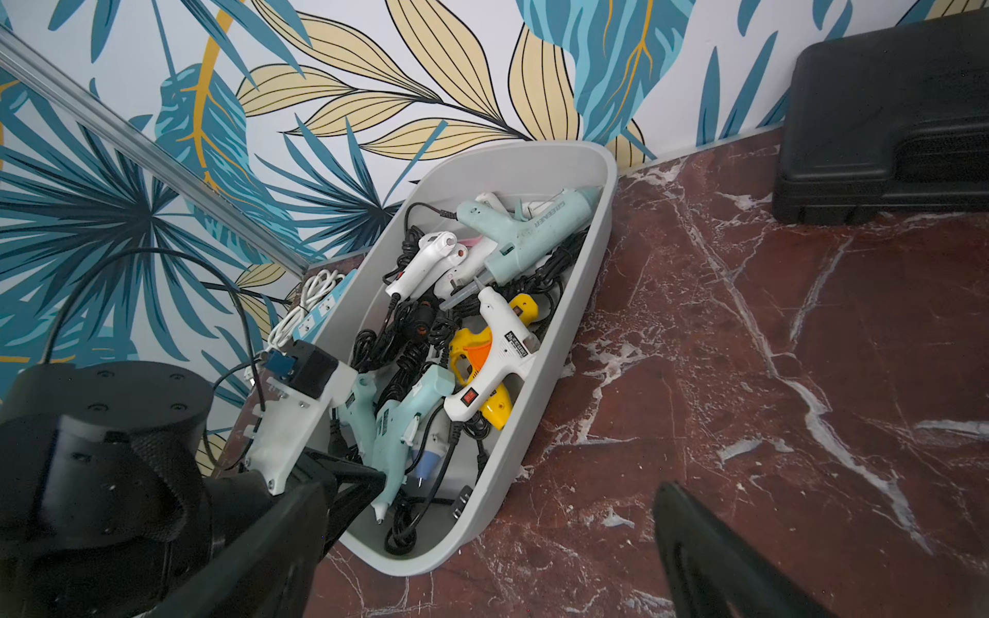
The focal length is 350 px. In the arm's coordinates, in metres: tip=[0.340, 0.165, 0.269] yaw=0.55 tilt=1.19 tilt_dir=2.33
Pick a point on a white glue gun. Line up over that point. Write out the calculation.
White glue gun: pixel (513, 342)
Where the gripper would land: (634, 571)
Gap right in the picture ≈ -0.063 m
Gap up in the picture ≈ 0.171 m
Picture right, in the arm's axes = (cos(yaw), sin(yaw)) = (cos(0.55), sin(0.55)) = (0.853, 0.523)
Picture up, in the arm's axes = (-sin(yaw), cos(yaw)) = (-0.523, 0.853)
Move = gap right · picture right + gap up · picture up = -0.063 · (0.853, 0.523) + 0.171 · (-0.523, 0.853) = (-0.143, 0.113) m
Target = tip + move = (0.340, 0.165) + (-0.143, 0.113) = (0.197, 0.278) m
Length of the move = √((-0.143)² + 0.113²) = 0.182 m
Lined up before moving (within 0.02 m)? 0.182 ≥ 0.02, so no
